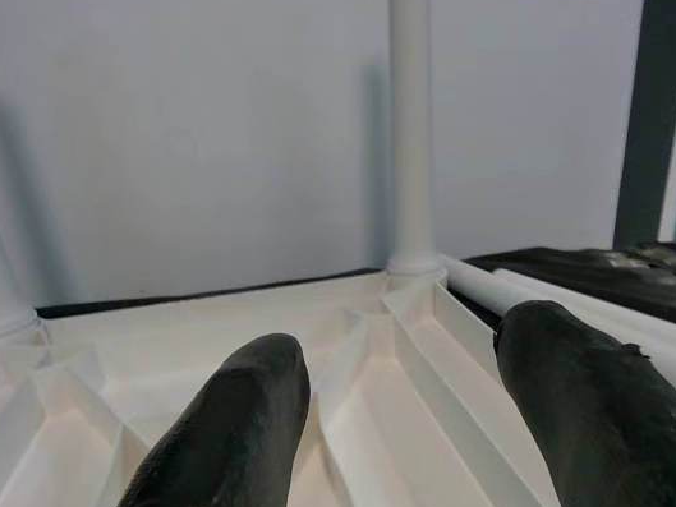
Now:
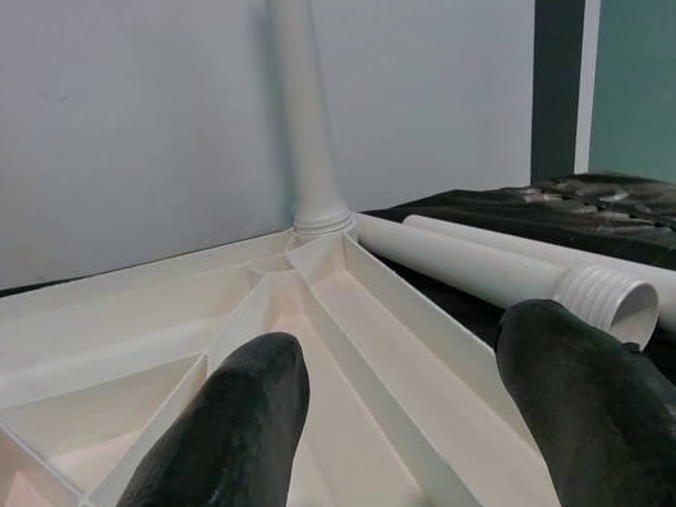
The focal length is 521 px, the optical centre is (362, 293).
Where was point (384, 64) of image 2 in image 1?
[479, 121]
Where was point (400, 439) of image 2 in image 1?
[500, 494]
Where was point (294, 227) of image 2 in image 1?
[387, 271]
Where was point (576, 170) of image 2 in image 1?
[662, 236]
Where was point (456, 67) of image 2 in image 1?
[550, 128]
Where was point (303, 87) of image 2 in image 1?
[412, 144]
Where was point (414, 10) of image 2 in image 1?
[514, 73]
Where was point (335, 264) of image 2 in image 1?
[425, 312]
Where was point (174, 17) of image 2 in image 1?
[292, 67]
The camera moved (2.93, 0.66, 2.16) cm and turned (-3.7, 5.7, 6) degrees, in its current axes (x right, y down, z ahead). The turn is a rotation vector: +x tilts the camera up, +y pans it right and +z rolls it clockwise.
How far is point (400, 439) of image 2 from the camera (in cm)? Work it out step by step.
Same point in image 1: (500, 494)
Lens distortion: small
With the camera's turn undone = (500, 494) rotated by (3.7, -5.7, -6) degrees = (461, 440)
Parallax in x = 461 - 400 = 61 px
Pixels from centre = 461 - 362 = 99 px
Depth = (focal length · move right - pixels from centre · move ahead) / parallax = (521 · 2.93 - 99 · 2.16) / 61 = (1526.53 - 213.84) / 61 = 1312.69 / 61 = 21.5 cm
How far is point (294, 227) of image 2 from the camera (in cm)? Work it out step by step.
Same point in image 1: (387, 271)
Lens distortion: small
With the camera's turn undone = (387, 271) rotated by (3.7, -5.7, -6) degrees = (331, 237)
Parallax in x = 331 - 294 = 37 px
Pixels from centre = 331 - 362 = -31 px
Depth = (focal length · move right - pixels from centre · move ahead) / parallax = (521 · 2.93 - (-31) · 2.16) / 37 = (1526.53 - (-66.96)) / 37 = 1593.49 / 37 = 43.1 cm
